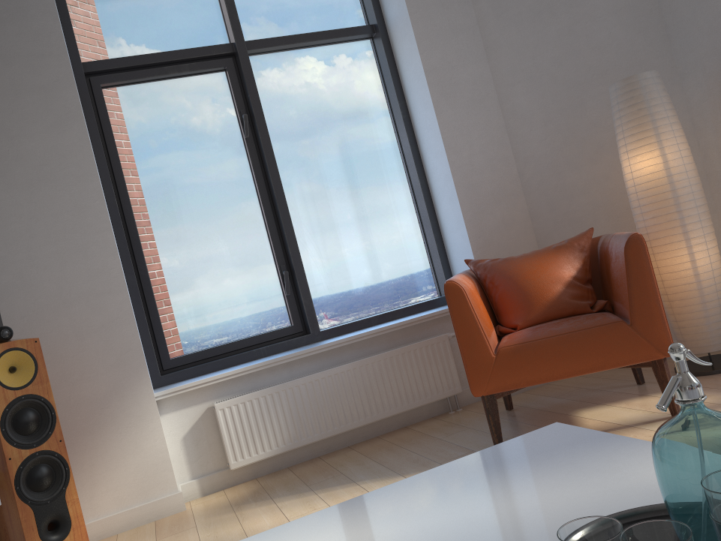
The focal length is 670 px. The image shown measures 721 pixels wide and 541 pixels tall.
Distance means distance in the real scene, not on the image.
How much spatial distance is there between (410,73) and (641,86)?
141cm

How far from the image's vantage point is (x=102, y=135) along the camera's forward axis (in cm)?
383

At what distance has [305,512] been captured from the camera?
2.84 m

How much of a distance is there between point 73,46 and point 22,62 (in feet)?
1.55

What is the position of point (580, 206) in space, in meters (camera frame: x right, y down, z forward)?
(1.32, -0.38, 4.01)

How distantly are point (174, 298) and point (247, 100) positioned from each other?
4.23ft

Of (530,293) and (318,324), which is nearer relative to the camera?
(530,293)

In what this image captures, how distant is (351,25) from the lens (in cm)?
440

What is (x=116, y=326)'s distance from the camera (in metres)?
3.34

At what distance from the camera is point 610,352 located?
111 inches

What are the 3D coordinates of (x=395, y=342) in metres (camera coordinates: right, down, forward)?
(0.21, 0.43, 3.95)

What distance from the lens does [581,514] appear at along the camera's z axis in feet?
3.48

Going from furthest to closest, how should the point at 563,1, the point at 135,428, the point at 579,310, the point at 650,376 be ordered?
the point at 563,1, the point at 650,376, the point at 135,428, the point at 579,310

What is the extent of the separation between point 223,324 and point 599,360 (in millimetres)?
2147

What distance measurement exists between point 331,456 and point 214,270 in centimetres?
128

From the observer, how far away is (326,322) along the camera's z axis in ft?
13.6

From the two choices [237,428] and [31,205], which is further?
[237,428]

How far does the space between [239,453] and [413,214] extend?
1.89 meters

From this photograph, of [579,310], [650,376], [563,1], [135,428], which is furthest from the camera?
[563,1]

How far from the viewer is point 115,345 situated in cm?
333

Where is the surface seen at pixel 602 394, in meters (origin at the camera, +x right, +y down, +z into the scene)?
(1.26, 0.64, 3.48)

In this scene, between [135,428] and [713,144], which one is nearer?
[135,428]

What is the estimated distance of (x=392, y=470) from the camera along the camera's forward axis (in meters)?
3.11
